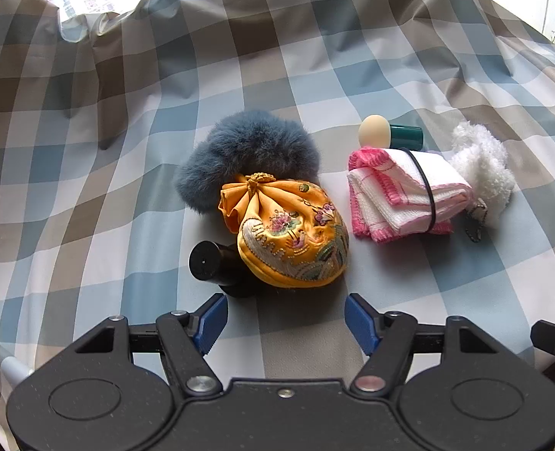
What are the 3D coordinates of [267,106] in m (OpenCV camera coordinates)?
(-0.013, -0.145, 0.329)

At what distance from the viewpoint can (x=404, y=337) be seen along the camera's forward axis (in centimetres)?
7.7

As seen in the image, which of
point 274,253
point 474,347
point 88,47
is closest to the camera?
point 474,347

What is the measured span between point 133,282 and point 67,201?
0.223 meters

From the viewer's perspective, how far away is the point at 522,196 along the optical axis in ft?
0.619

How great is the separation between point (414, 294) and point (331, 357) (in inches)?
2.71

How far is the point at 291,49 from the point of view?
1.162 ft

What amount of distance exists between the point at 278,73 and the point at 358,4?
0.172 metres

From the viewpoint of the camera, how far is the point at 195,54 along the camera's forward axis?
36.4cm

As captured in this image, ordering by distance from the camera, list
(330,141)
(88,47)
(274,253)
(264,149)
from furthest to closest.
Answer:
1. (88,47)
2. (330,141)
3. (264,149)
4. (274,253)

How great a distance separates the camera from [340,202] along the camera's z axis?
0.227 metres

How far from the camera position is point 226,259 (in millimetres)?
158

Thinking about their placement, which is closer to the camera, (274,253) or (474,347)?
(474,347)

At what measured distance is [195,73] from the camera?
1.214 feet

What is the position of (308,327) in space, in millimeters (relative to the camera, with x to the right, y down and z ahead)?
(20, 66, 177)

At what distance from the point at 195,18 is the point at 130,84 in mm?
140

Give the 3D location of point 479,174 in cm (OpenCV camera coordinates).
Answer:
(13.7, -3.6, 15.8)

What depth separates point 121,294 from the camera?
0.219 m

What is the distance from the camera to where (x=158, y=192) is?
10.71 inches

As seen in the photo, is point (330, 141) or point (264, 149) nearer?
point (264, 149)

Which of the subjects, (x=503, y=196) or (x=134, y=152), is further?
(x=134, y=152)

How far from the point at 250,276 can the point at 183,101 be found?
1.000 feet

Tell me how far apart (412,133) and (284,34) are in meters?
0.259
